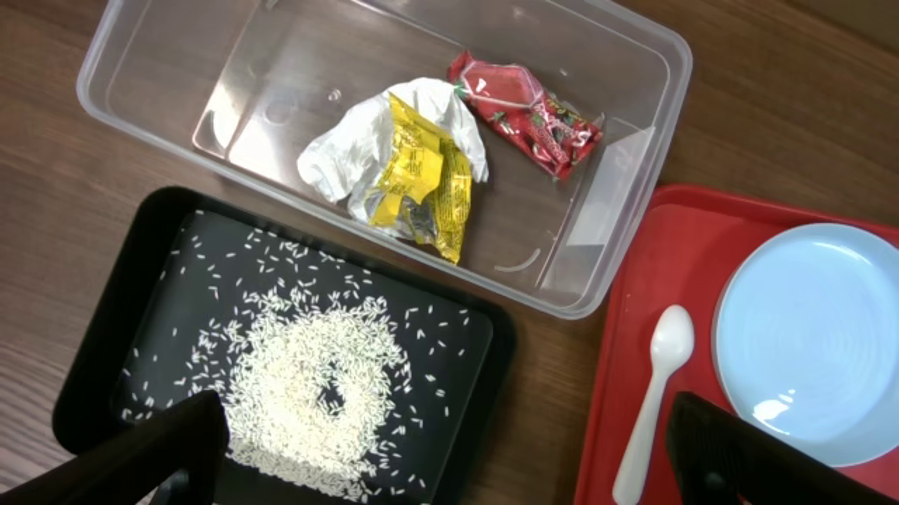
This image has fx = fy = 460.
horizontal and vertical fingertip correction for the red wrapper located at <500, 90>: Right by 36 millimetres / up by 33 millimetres
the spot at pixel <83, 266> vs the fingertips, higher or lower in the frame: Higher
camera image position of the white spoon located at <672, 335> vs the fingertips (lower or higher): Higher
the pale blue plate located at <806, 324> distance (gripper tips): 395 millimetres
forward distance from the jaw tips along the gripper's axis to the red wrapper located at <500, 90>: 278 millimetres
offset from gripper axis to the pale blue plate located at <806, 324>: Right by 288 millimetres / down by 140 millimetres
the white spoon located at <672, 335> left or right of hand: Right
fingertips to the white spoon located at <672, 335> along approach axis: 214 millimetres
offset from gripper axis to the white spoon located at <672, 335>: Right by 170 millimetres / down by 138 millimetres
